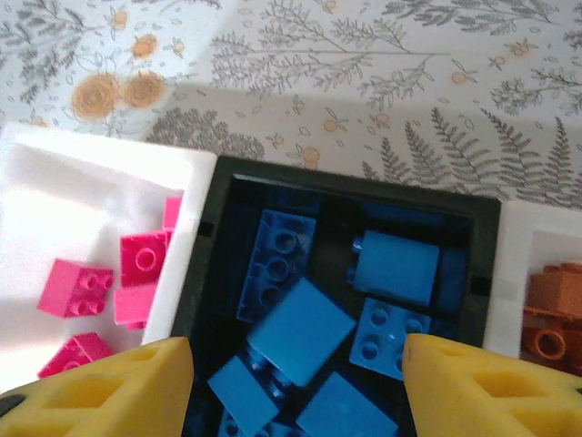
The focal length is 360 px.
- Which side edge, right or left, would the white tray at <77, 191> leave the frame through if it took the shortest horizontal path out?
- Left
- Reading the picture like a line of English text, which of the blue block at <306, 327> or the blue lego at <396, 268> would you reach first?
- The blue block
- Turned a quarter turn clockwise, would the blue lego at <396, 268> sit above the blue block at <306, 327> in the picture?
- No
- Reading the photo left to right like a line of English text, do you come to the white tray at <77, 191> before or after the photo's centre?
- Before
